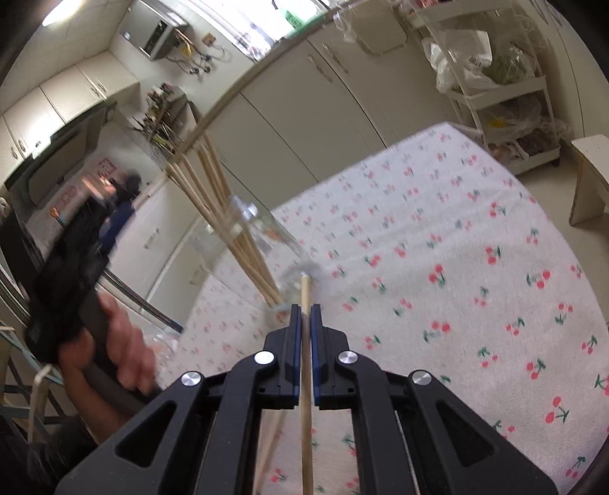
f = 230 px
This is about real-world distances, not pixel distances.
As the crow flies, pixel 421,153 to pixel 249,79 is 86.8 cm.
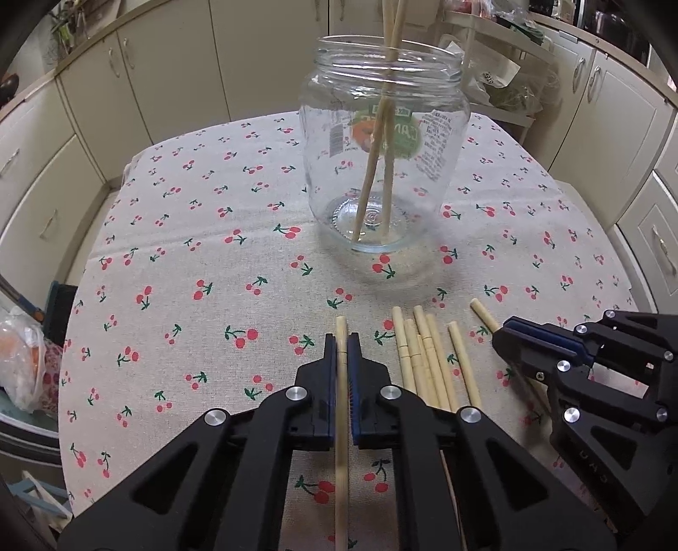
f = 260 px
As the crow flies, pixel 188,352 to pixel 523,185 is 32.3 cm.
